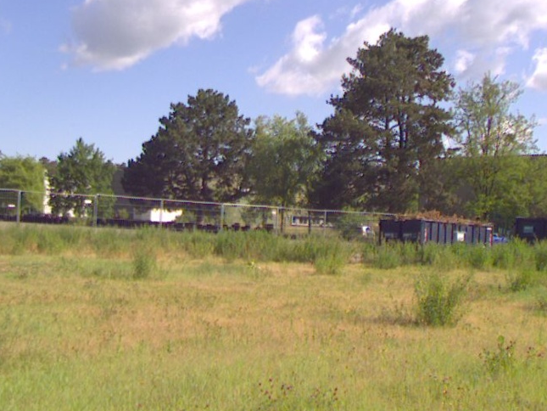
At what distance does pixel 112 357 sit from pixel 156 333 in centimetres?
234

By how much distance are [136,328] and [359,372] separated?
11.8 ft

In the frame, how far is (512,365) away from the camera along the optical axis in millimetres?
8612

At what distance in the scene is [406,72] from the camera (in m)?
76.6

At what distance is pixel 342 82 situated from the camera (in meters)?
76.7

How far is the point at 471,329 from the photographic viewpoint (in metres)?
12.0

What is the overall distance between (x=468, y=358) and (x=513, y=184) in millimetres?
66791

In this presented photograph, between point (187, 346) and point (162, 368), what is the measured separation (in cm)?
196

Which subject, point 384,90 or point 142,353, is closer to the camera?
point 142,353

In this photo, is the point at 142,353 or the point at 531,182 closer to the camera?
the point at 142,353

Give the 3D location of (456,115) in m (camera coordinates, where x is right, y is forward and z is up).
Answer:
(15.24, 73.53, 7.23)

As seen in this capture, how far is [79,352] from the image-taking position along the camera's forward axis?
341 inches

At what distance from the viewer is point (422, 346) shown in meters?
10.2

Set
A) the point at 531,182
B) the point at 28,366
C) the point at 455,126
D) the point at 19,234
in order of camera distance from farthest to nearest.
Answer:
the point at 455,126 > the point at 531,182 > the point at 19,234 > the point at 28,366

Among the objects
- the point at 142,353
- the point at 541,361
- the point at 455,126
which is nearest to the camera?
the point at 142,353

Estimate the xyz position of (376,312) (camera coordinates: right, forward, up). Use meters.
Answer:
(1.62, 13.66, -1.65)

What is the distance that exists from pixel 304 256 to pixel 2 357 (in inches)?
711

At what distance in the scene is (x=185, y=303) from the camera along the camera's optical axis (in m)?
13.7

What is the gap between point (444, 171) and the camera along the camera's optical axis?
72516 mm

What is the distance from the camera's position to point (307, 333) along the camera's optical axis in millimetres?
9991

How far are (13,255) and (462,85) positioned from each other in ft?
191

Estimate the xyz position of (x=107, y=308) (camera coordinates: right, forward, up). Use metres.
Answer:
(-2.42, 11.97, -1.44)

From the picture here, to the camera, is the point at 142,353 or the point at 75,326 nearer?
the point at 142,353
